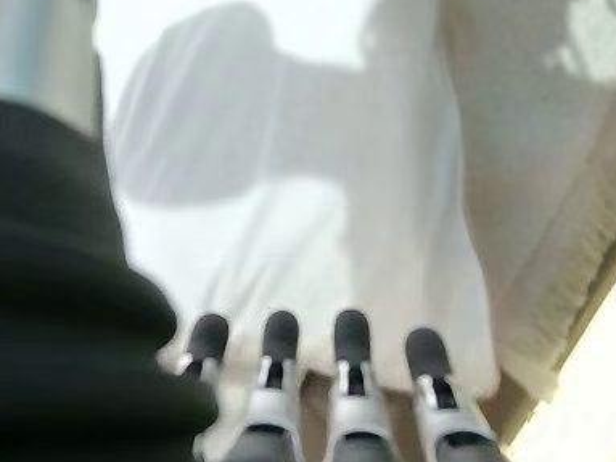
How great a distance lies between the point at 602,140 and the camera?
34.6 cm

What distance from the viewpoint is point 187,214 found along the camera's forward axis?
0.323 m

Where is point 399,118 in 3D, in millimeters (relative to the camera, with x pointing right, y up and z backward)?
(52, 63, -287)

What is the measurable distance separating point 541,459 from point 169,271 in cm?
44.2

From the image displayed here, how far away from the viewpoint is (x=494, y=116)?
1.135ft

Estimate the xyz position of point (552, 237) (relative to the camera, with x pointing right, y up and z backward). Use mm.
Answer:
(173, -6, -351)

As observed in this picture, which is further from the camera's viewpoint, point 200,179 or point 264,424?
point 200,179

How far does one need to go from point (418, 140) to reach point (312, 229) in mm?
79

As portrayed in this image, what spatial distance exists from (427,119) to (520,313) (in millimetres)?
166

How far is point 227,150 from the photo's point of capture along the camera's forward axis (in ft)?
1.042

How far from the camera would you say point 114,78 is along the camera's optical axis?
1.220 ft

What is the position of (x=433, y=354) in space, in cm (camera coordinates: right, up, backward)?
(3.9, -3.9, -14.9)

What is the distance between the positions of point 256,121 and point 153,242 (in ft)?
0.359

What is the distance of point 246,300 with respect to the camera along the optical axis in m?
0.305

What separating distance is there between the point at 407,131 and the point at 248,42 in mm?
120

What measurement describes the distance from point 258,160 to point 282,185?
0.024m

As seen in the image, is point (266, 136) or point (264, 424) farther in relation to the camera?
point (266, 136)

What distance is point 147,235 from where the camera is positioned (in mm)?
335

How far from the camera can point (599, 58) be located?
0.342 m

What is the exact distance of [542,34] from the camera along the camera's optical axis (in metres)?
0.347
